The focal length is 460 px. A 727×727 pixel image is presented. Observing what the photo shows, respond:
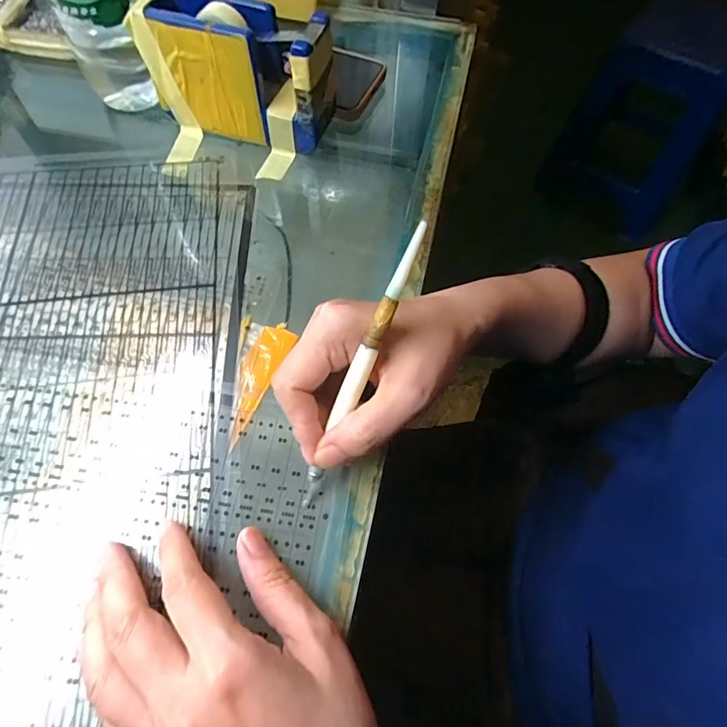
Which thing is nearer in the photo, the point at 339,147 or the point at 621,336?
the point at 621,336

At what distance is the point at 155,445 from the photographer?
0.249 metres

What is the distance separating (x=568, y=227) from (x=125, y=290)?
1.560 metres

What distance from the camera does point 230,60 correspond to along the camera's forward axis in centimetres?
31.3

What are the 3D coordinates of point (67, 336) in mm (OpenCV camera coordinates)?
(-182, -16, 280)

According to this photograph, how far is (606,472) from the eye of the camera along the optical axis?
1.267 feet

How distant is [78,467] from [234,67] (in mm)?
278

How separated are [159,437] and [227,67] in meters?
0.256

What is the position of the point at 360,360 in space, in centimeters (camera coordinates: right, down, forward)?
(-0.2, -0.2, 21.5)

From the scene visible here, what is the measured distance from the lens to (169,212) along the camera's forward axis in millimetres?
330

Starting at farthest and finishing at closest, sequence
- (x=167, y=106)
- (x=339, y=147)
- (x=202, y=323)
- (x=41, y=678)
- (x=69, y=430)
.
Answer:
(x=339, y=147)
(x=167, y=106)
(x=202, y=323)
(x=69, y=430)
(x=41, y=678)

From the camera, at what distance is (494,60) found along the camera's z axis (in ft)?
3.917

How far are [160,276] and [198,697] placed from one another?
237 mm

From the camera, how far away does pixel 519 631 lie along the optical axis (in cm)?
37.2

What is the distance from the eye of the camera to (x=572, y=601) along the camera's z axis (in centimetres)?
36.6

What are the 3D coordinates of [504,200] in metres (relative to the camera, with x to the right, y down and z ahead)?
(0.459, -0.531, 1.488)

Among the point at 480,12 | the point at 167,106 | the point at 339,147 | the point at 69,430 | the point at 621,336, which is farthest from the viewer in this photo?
the point at 480,12

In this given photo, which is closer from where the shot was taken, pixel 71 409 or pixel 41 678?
pixel 41 678

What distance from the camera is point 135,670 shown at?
0.175m

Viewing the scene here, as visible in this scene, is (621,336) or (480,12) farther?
(480,12)

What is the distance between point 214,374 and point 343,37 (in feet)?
1.391

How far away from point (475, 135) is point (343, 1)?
105.0 cm

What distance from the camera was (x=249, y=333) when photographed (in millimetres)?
284
